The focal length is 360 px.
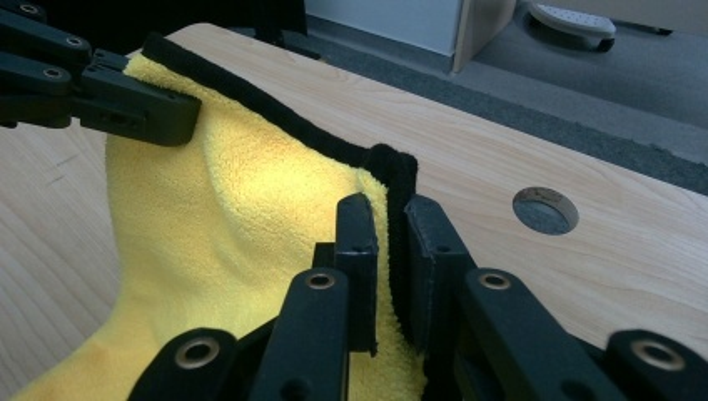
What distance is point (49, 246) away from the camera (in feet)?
0.96

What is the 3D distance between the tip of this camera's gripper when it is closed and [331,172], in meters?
0.02

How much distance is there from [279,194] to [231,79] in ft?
0.17

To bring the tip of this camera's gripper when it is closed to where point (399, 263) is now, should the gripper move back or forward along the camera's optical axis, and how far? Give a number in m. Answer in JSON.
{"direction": "back", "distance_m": 0.024}

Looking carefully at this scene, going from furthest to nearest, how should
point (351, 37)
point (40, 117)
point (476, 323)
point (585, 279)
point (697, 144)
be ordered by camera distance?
point (351, 37)
point (697, 144)
point (585, 279)
point (40, 117)
point (476, 323)

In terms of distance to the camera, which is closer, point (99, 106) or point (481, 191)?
point (99, 106)

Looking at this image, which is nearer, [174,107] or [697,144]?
[174,107]

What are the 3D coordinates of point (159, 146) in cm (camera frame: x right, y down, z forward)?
(-8.4, -2.3, 15.7)

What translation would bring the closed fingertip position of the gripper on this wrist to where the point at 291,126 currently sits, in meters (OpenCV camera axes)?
(-0.031, -0.033, 0.020)

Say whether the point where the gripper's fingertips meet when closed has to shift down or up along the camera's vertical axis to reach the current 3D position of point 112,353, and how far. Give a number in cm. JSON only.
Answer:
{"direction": "down", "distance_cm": 8.7}

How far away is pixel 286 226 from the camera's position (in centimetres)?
11.9

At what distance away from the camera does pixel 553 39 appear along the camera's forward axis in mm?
1621

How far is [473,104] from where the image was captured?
134.7cm

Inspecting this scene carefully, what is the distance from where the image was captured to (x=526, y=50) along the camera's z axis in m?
1.57

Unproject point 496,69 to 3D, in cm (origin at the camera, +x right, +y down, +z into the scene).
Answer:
(59.4, -54.1, 149.5)

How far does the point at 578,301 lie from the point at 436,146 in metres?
0.17

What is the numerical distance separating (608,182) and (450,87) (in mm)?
1211

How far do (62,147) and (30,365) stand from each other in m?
0.23

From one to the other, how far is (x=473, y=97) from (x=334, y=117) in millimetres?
1140

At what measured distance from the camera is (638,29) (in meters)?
1.63

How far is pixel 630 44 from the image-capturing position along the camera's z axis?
5.094ft

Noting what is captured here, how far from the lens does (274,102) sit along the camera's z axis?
0.13 m

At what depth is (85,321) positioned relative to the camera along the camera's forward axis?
24.8cm

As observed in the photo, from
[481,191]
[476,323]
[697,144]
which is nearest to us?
[476,323]

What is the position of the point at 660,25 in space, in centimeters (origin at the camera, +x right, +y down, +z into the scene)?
(88.8, -50.3, 104.4)

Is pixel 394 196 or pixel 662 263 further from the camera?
pixel 662 263

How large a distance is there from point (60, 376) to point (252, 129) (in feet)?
0.67
